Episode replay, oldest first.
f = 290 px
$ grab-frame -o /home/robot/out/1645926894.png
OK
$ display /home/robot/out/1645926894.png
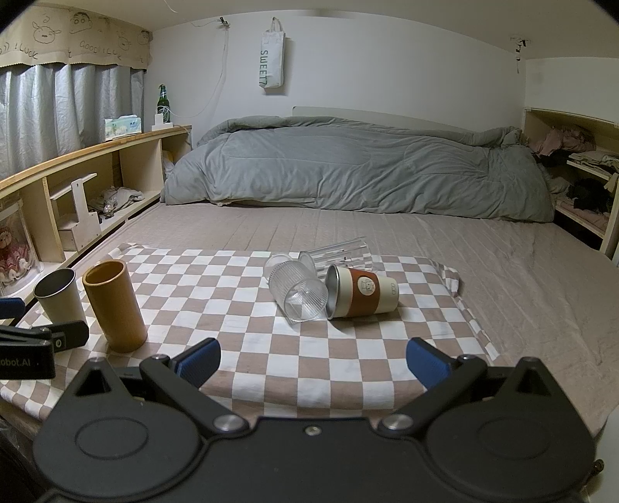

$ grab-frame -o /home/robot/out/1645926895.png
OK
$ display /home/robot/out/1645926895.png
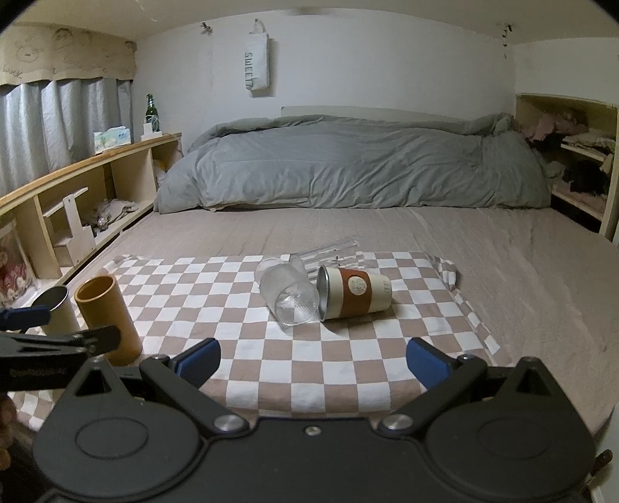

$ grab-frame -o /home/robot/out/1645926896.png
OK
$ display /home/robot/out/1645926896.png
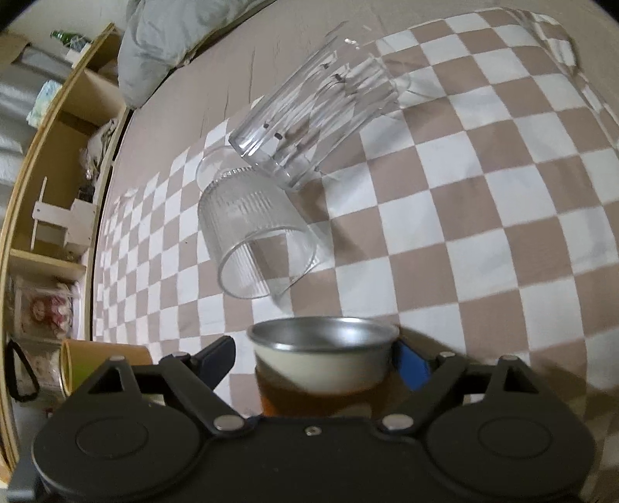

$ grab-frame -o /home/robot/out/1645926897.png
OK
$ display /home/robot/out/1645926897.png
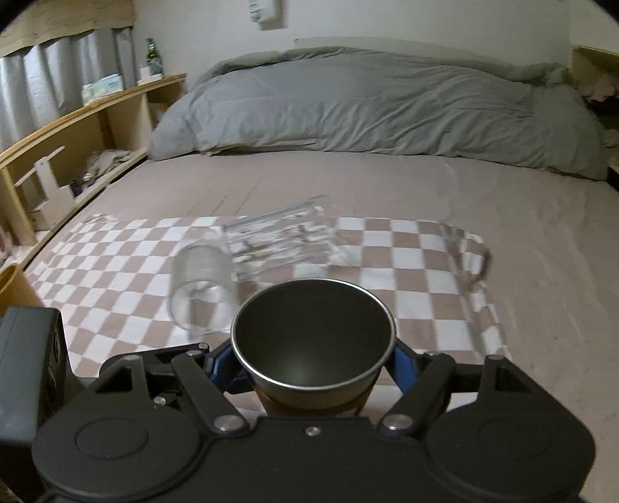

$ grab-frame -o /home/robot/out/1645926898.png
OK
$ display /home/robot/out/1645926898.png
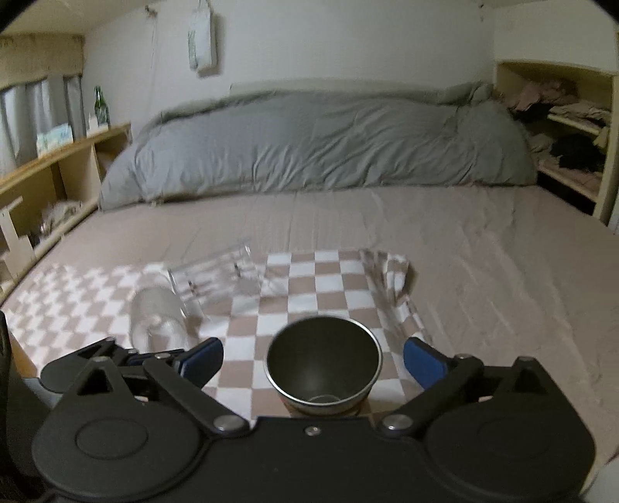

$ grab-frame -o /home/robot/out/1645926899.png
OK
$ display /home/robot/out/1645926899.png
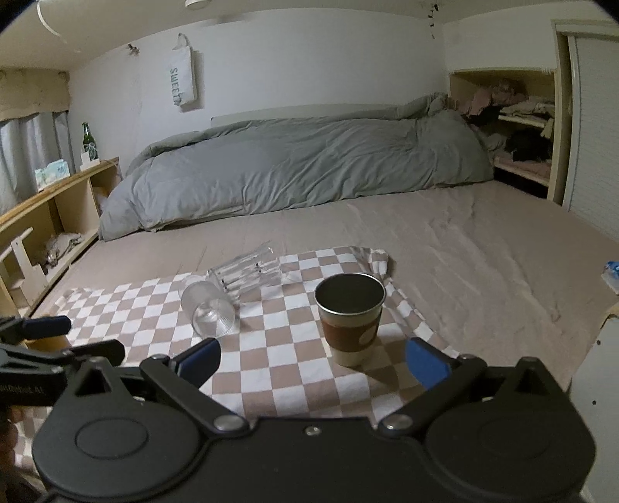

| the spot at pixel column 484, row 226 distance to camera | 83 centimetres |
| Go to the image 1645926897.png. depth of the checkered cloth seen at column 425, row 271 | 33 centimetres |
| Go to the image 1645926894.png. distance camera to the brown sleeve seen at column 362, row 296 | 41 centimetres |
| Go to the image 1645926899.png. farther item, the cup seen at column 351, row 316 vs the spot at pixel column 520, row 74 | the spot at pixel column 520, row 74 |
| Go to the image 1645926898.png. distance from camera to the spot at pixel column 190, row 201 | 95 centimetres |
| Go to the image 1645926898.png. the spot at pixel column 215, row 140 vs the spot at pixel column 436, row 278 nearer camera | the spot at pixel column 436, row 278 |
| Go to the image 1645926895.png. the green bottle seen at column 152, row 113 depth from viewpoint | 119 centimetres |
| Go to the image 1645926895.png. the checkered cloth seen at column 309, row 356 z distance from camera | 37 centimetres |
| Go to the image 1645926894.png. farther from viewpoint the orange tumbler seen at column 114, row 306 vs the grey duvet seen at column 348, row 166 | the grey duvet |
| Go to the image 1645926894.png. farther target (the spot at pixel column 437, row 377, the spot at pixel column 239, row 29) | the spot at pixel column 239, row 29 |
